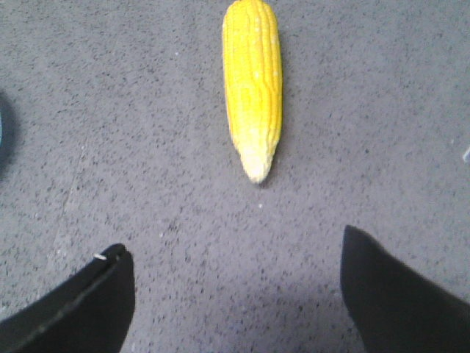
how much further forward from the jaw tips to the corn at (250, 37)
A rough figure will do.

Looks like 9 in.

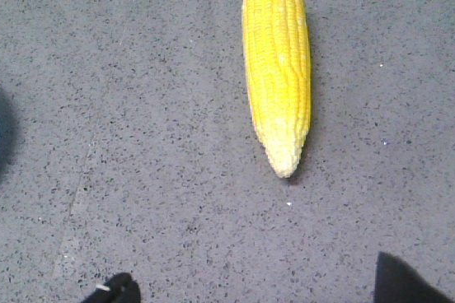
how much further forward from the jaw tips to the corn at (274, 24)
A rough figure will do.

Looks like 9 in.

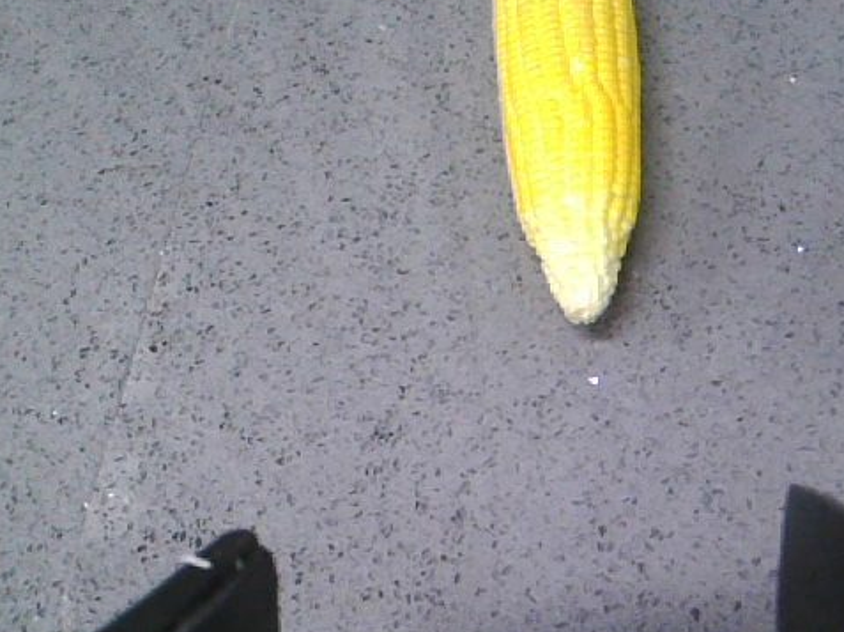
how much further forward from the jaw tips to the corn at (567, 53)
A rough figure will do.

Looks like 8 in.

